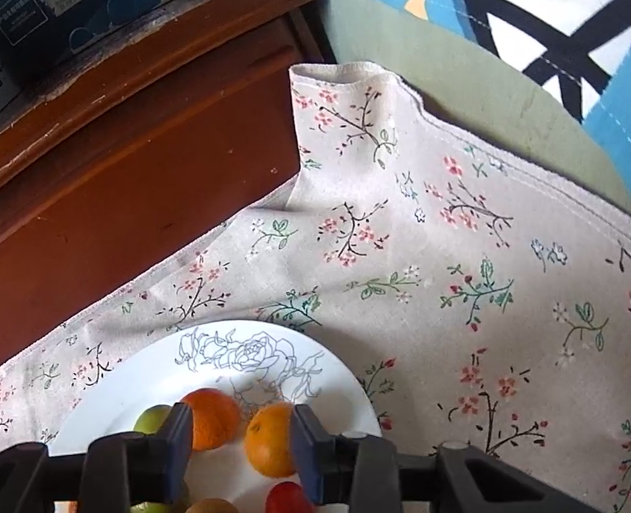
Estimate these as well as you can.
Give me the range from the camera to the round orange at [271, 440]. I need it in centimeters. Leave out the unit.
18.5
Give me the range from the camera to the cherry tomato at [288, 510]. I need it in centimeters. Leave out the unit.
17.0
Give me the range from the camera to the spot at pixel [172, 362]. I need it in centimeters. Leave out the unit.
26.4
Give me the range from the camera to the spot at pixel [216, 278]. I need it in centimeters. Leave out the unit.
32.3
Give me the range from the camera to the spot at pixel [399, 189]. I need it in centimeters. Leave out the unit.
28.8
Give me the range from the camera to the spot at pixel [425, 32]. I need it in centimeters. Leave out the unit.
19.4
